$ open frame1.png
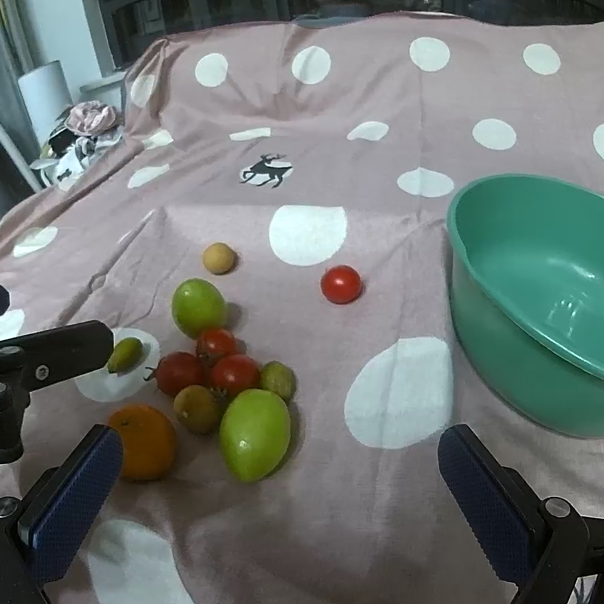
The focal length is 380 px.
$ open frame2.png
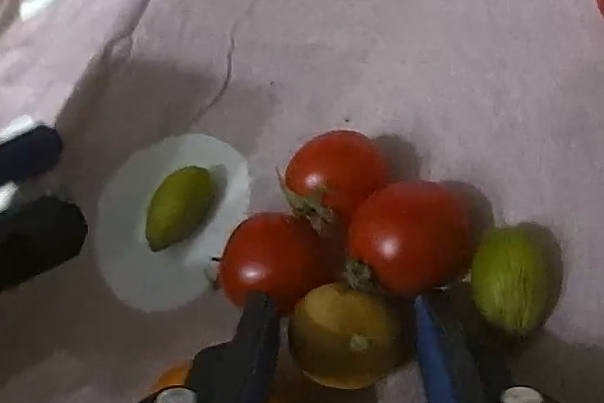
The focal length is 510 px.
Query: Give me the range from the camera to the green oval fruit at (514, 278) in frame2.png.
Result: The depth is 107 mm.
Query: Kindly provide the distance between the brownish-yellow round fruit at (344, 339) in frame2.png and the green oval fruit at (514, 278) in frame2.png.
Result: The distance is about 40 mm.
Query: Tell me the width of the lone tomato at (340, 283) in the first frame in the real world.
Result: 30 mm wide.
